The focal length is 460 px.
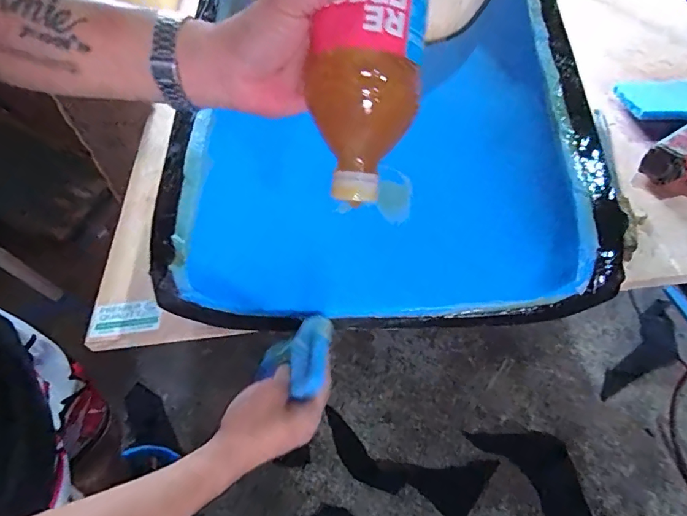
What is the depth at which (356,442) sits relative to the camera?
1.109 m

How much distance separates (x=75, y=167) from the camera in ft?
5.724

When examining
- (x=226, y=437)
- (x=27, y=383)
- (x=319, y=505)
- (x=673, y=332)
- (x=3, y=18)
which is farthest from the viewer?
(x=673, y=332)

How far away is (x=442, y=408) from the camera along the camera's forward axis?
3.781ft

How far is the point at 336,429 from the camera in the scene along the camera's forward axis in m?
1.130

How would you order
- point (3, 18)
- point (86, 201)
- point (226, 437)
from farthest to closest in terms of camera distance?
point (86, 201)
point (226, 437)
point (3, 18)

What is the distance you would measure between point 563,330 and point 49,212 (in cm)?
169.4

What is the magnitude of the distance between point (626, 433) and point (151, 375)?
125.0 cm

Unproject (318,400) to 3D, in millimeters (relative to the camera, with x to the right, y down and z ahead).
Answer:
(-21, 124, 393)

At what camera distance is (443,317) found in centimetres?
46.8

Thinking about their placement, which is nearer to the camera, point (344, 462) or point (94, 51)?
point (94, 51)

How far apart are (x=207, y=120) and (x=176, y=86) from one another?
0.697 ft

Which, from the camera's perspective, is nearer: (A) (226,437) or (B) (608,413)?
(A) (226,437)

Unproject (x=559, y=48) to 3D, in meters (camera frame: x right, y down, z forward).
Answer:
(0.250, -0.241, 0.533)

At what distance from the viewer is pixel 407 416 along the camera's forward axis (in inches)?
45.09

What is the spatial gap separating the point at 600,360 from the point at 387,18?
1.214m

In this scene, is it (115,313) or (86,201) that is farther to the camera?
(86,201)

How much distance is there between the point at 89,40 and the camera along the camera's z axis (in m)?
0.303

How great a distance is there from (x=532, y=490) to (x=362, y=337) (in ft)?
1.861

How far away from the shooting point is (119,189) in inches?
36.16

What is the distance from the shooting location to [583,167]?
44.7cm

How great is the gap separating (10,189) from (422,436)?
5.040 ft

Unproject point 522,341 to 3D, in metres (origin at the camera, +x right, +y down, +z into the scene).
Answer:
(0.497, 0.232, 1.232)
